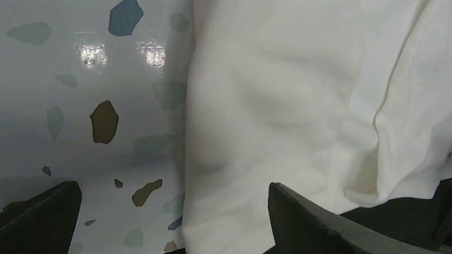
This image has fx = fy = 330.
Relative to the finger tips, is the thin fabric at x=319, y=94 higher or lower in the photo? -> higher
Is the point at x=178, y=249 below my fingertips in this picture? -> yes
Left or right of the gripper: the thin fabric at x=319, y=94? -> right
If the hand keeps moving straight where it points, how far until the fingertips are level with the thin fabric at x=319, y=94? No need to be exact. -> 7 centimeters
